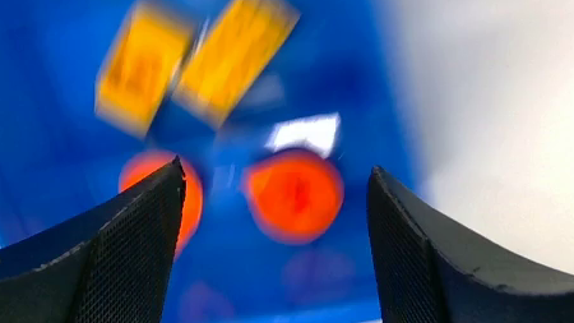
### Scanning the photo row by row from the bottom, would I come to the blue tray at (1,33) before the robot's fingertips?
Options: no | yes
no

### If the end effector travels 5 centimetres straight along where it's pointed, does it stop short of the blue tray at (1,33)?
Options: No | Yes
Yes

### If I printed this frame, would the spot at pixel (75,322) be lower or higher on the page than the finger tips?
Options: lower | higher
lower

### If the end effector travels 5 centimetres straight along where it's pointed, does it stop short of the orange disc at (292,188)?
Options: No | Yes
Yes

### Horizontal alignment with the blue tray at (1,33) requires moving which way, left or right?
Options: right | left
left

